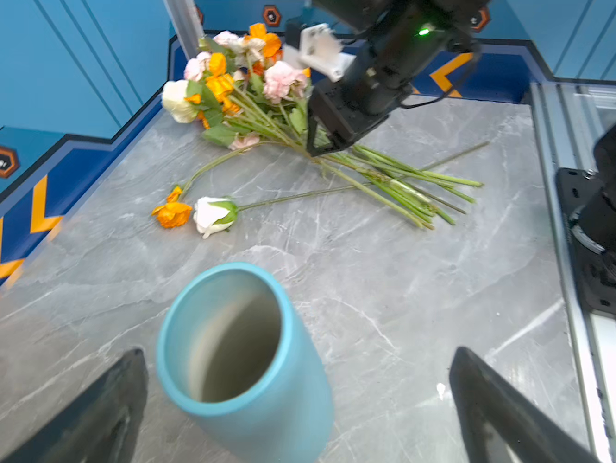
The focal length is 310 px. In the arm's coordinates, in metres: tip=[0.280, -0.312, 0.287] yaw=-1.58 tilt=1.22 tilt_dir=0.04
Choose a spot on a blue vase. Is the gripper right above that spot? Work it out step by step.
Blue vase: at (250, 399)
Where the gripper would land: (329, 458)
Gap right in the picture: about -0.027 m
Gap up in the picture: about 0.004 m
Picture right, in the arm's axes = (cos(yaw), sin(yaw)) = (cos(-1.58), sin(-1.58)) = (-0.009, -1.000)
Picture up, in the arm's axes = (-sin(yaw), cos(yaw)) = (1.000, -0.009)
Move = gap right * picture right + gap up * picture up = -0.027 * (-0.009, -1.000) + 0.004 * (1.000, -0.009) = (0.004, 0.027) m
Goal = tip + move = (0.280, -0.312) + (0.004, 0.027) = (0.284, -0.285) m
Length of the move = sqrt(0.004^2 + 0.027^2) = 0.027 m
Lined up (within 0.02 m)? 0.027 >= 0.02, so no
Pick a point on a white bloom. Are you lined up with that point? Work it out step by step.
White bloom: at (213, 209)
Where the gripper would land: (329, 458)
Gap right in the picture: about -0.141 m
Gap up in the picture: about 0.252 m
Picture right, in the arm's axes = (cos(yaw), sin(yaw)) = (cos(-1.58), sin(-1.58)) = (-0.009, -1.000)
Picture up, in the arm's axes = (-sin(yaw), cos(yaw)) = (1.000, -0.009)
Move = gap right * picture right + gap up * picture up = -0.141 * (-0.009, -1.000) + 0.252 * (1.000, -0.009) = (0.253, 0.139) m
Goal = tip + move = (0.280, -0.312) + (0.253, 0.139) = (0.533, -0.173) m
Length of the move = sqrt(0.253^2 + 0.139^2) = 0.289 m
Lined up (within 0.02 m)? 0.289 >= 0.02, so no
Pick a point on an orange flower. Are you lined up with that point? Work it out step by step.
Orange flower: at (173, 213)
Where the gripper would land: (329, 458)
Gap right in the picture: about -0.210 m
Gap up in the picture: about 0.265 m
Picture right, in the arm's axes = (cos(yaw), sin(yaw)) = (cos(-1.58), sin(-1.58)) = (-0.009, -1.000)
Picture up, in the arm's axes = (-sin(yaw), cos(yaw)) = (1.000, -0.009)
Move = gap right * picture right + gap up * picture up = -0.210 * (-0.009, -1.000) + 0.265 * (1.000, -0.009) = (0.267, 0.208) m
Goal = tip + move = (0.280, -0.312) + (0.267, 0.208) = (0.547, -0.104) m
Length of the move = sqrt(0.267^2 + 0.208^2) = 0.338 m
Lined up (within 0.02 m)? 0.338 >= 0.02, so no
